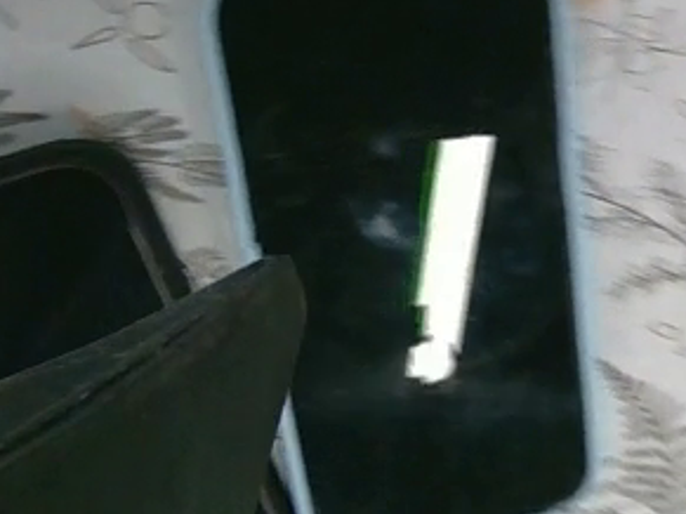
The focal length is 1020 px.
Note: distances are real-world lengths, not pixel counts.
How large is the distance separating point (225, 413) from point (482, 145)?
10.9cm

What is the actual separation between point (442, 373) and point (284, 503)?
4.9cm

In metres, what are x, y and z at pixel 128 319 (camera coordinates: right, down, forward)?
(-0.043, 0.013, 0.235)

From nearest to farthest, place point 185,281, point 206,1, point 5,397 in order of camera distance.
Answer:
point 5,397 < point 206,1 < point 185,281

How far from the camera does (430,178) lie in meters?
0.225

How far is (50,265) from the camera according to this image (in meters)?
0.230

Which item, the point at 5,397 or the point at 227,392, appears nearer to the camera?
the point at 5,397

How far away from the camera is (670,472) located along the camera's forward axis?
27.6 cm

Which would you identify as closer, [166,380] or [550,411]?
[166,380]

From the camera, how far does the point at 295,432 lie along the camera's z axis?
24.8 centimetres

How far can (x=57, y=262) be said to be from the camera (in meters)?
0.230

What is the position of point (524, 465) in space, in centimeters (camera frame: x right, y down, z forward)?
(4.5, 5.2, 25.5)

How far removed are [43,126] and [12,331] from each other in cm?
4.3

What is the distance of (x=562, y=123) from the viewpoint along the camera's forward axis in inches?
8.73

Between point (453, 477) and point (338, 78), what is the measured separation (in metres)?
0.103

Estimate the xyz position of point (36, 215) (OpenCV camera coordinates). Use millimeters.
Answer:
(-60, -9, 226)

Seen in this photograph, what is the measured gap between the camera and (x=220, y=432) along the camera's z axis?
0.132 meters

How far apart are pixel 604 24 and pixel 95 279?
124 millimetres

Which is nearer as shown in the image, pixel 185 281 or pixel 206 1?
pixel 206 1

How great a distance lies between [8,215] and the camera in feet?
0.738

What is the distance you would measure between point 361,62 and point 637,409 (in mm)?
122

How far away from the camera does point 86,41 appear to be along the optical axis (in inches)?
8.70

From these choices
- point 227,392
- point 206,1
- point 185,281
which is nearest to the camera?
point 227,392
